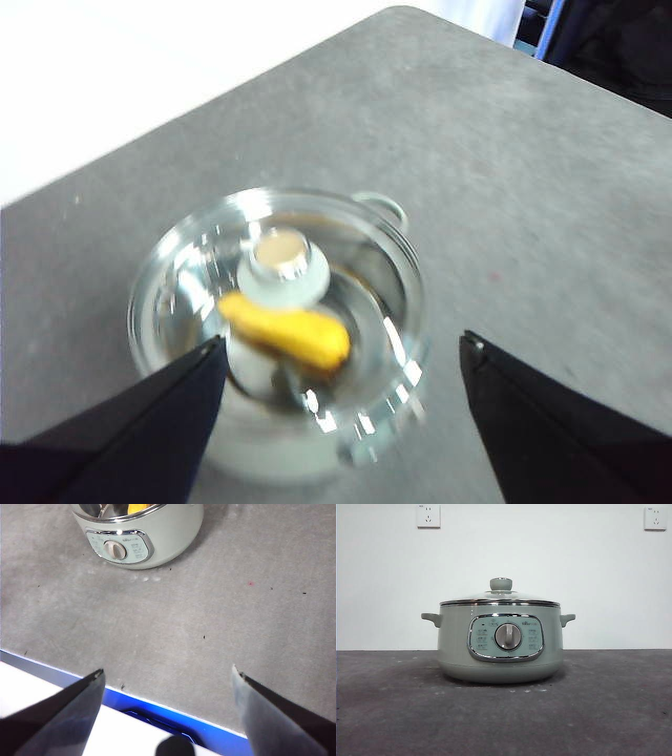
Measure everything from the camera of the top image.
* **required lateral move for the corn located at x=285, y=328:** Left.
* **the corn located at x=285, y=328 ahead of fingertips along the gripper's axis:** 26.1cm.
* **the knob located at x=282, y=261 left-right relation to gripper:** Left.
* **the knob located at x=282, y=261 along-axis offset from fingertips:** 20.3cm.
